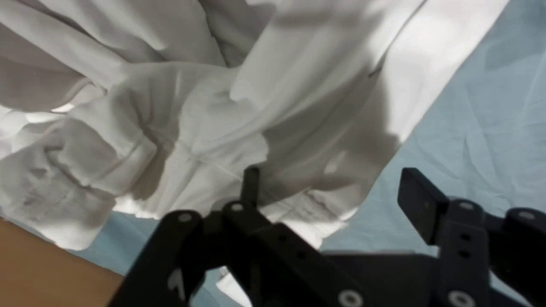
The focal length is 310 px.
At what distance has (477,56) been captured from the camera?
23.4 centimetres

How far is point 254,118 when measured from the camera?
6.23 inches

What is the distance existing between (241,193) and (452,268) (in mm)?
81

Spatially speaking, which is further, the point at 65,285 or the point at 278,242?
the point at 65,285

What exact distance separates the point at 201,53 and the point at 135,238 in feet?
1.01

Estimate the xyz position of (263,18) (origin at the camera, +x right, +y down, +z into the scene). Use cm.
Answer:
(-0.7, -8.2, 18.8)

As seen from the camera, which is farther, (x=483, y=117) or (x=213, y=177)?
(x=483, y=117)

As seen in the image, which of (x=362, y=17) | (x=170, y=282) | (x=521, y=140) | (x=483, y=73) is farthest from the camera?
(x=521, y=140)

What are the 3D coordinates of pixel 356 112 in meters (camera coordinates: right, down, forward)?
(0.044, -0.022, 0.169)

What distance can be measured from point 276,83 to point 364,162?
0.07m

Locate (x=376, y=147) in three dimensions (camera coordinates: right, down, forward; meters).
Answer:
(0.056, -0.004, 0.172)

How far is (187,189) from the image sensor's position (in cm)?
17.7

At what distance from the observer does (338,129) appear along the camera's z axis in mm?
170

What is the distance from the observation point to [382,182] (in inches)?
14.10

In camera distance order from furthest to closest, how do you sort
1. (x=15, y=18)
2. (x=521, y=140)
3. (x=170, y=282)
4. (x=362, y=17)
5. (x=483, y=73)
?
(x=521, y=140), (x=483, y=73), (x=15, y=18), (x=362, y=17), (x=170, y=282)

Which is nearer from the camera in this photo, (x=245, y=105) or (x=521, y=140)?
(x=245, y=105)

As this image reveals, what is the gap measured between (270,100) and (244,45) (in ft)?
0.21

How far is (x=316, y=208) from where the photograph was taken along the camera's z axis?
6.76 inches

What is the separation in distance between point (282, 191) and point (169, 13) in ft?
0.39

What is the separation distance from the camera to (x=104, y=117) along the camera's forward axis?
160 millimetres

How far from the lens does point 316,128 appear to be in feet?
0.55

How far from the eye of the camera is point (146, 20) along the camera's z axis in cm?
17.3

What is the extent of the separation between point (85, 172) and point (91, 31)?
8.0 cm
